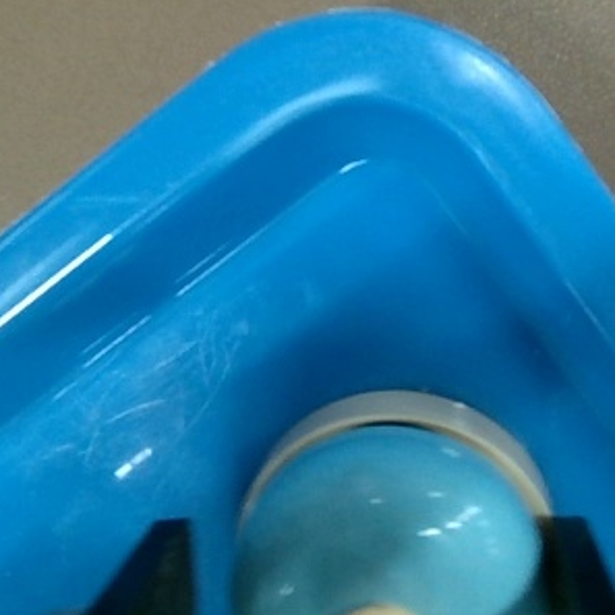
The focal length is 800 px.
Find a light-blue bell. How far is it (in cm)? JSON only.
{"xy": [386, 566], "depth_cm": 13.0}
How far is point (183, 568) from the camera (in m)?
0.149
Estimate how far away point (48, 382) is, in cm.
16.0
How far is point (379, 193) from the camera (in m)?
0.156
